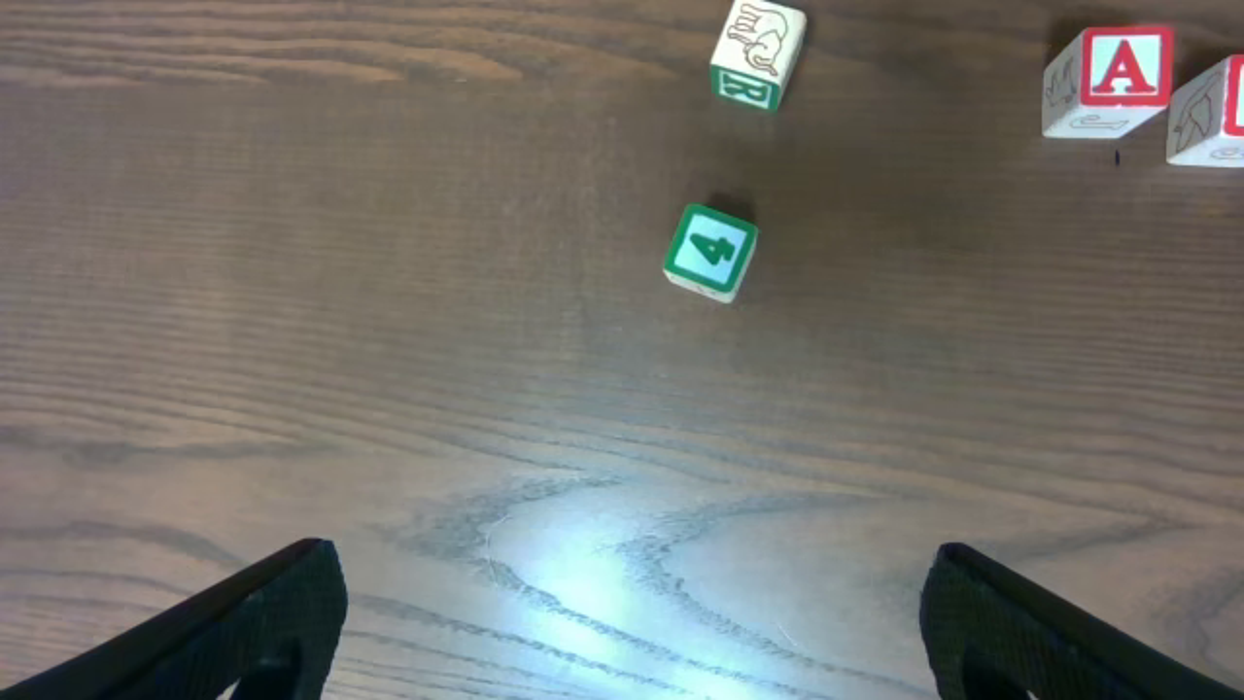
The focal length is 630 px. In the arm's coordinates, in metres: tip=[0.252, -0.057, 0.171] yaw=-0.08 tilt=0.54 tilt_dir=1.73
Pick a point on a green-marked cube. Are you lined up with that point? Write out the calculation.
Green-marked cube: pixel (714, 240)
Going straight down, the gripper lands at: (683, 455)
Offset right in the picture ≈ 0.013 m
Offset up in the picture ≈ 0.087 m
Picture right, in the arm's axes = (cos(yaw), sin(yaw)) = (cos(-0.08), sin(-0.08)) = (0.997, -0.080)
Picture up, in the arm's axes = (-sin(yaw), cos(yaw)) = (0.080, 0.997)
Move = offset right × picture right + offset up × picture up = 0.013 × (0.997, -0.080) + 0.087 × (0.080, 0.997) = (0.020, 0.086) m
Target = tip + move = (0.252, -0.057) + (0.020, 0.086) = (0.272, 0.029) m
Distance to move = √(0.020² + 0.086²) = 0.088 m
Lined up (within 0.02 m)? 0.088 ≥ 0.02, so no
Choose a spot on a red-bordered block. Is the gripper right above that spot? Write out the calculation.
Red-bordered block: pixel (1130, 51)
Going straight down, the gripper lands at: (683, 455)
Offset right in the picture ≈ 0.162 m
Offset up in the picture ≈ 0.152 m
Picture right, in the arm's axes = (cos(yaw), sin(yaw)) = (cos(-0.08), sin(-0.08)) = (0.997, -0.080)
Picture up, in the arm's axes = (-sin(yaw), cos(yaw)) = (0.080, 0.997)
Move = offset right × picture right + offset up × picture up = 0.162 × (0.997, -0.080) + 0.152 × (0.080, 0.997) = (0.174, 0.139) m
Target = tip + move = (0.252, -0.057) + (0.174, 0.139) = (0.426, 0.082) m
Distance to move = √(0.174² + 0.139²) = 0.223 m
Lined up (within 0.02 m)? 0.223 ≥ 0.02, so no
